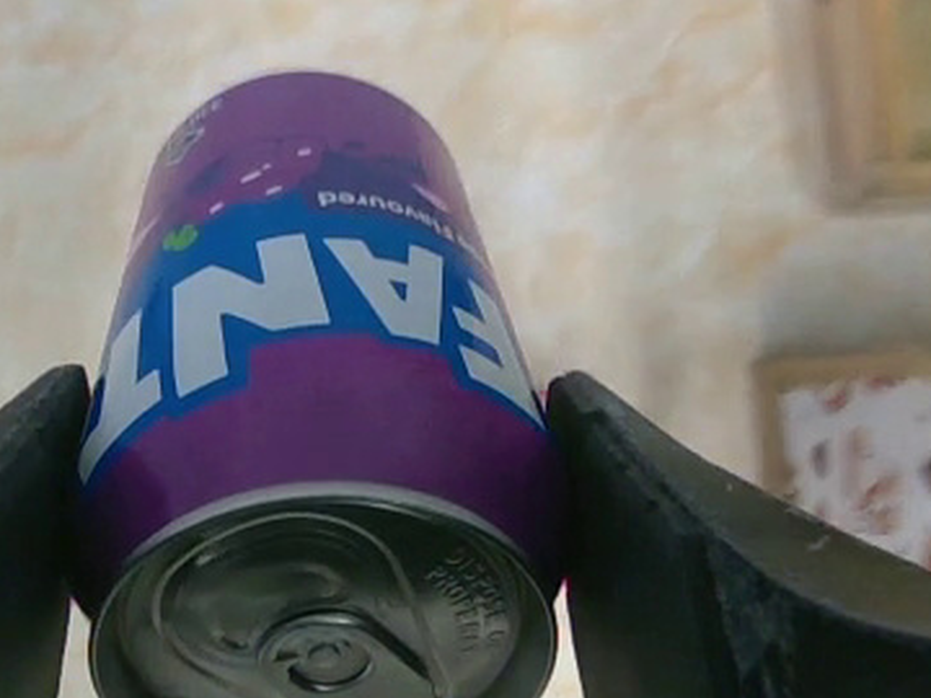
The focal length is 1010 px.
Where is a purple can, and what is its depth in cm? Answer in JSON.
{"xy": [321, 505], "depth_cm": 10.0}
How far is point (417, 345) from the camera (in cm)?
11.5
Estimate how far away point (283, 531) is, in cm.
10.3
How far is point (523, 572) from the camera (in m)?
0.107
